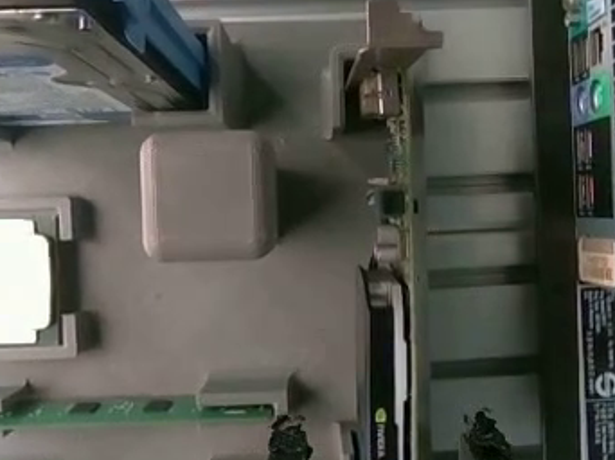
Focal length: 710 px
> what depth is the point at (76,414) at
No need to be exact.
28 centimeters
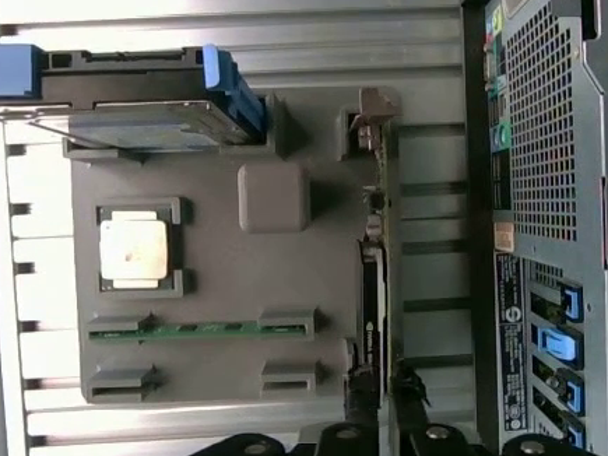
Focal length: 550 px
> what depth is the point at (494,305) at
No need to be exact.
35 centimeters
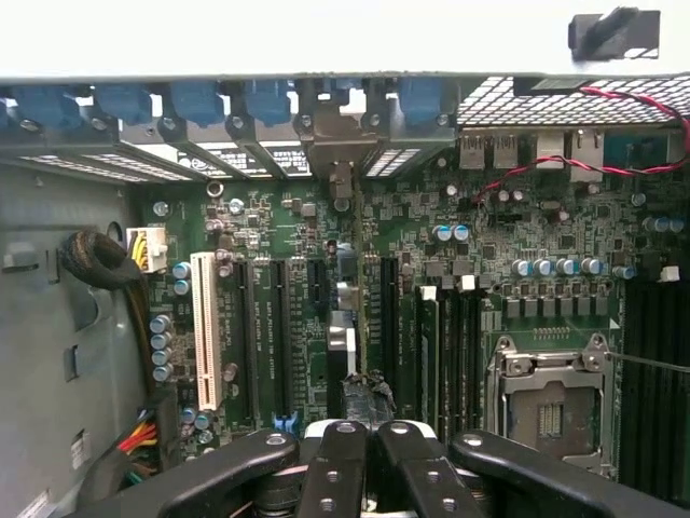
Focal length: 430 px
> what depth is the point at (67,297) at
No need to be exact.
18 centimeters
